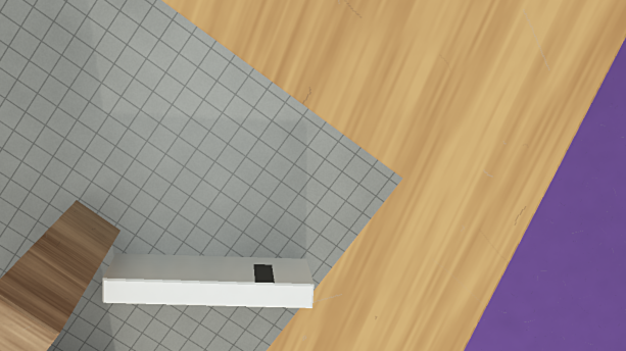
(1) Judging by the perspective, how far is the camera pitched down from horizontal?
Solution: 75 deg
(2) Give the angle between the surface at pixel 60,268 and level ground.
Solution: 90 deg
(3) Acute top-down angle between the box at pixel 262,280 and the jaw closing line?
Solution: 3 deg
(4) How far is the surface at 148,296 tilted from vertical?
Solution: 90 deg
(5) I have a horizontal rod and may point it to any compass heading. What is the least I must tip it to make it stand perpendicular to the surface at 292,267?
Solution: 0 deg
